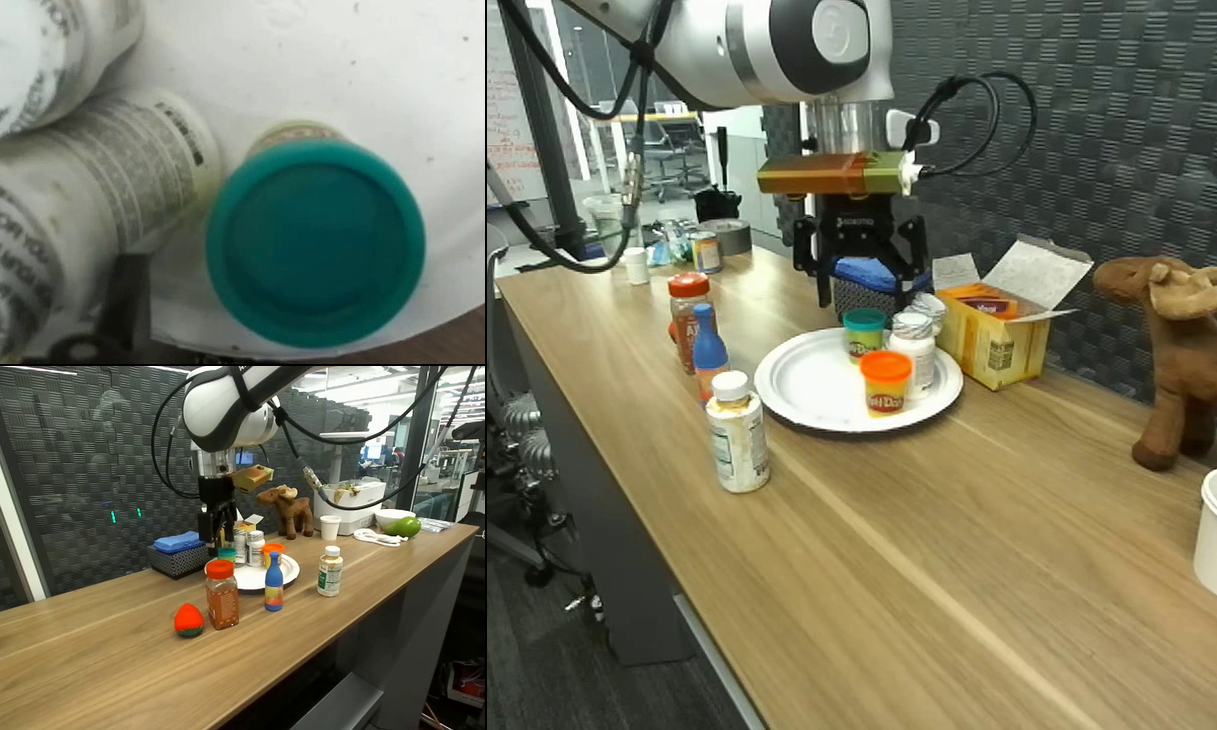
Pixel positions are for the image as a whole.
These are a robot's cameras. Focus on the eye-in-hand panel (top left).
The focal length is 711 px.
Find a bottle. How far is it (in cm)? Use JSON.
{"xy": [49, 216], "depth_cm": 13.4}
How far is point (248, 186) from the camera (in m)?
0.16
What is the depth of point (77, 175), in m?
0.15
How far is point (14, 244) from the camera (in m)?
0.13
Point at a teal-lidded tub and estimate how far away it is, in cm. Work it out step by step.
Pixel: (316, 245)
Opposite edges: (206, 243), (425, 243)
Size in the image = 425 - 206 = 219 px
Physical size: about 5.1 cm
Distance = focal length * physical size / size in the image = 711 * 5.1 / 219 = 16.6 cm
